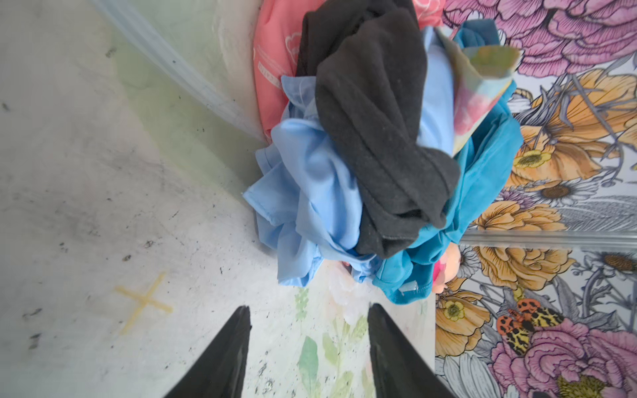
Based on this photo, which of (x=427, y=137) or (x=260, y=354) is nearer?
(x=427, y=137)

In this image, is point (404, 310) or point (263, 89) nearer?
point (263, 89)

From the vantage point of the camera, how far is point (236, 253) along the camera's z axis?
0.570 ft

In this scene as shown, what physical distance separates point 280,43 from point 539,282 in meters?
0.929

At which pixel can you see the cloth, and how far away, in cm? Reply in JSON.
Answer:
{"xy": [311, 193], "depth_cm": 10.9}

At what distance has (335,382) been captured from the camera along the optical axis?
10.21 inches

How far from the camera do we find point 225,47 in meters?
0.182

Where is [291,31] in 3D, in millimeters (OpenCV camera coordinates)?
(-16, -123, 183)

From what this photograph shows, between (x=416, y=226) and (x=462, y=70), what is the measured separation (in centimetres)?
8.4

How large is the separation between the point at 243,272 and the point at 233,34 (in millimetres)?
185

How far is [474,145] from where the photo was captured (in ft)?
0.844

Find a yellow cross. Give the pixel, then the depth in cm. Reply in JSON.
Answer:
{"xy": [145, 302], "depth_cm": 12.7}

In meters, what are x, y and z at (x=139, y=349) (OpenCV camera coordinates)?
(-0.094, 0.082, 0.123)

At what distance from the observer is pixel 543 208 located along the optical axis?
2.042ft

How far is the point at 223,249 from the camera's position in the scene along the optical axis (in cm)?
16.6

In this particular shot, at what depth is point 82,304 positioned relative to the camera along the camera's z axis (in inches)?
4.25

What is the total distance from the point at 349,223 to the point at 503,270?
885mm

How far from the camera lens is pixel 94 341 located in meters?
0.110
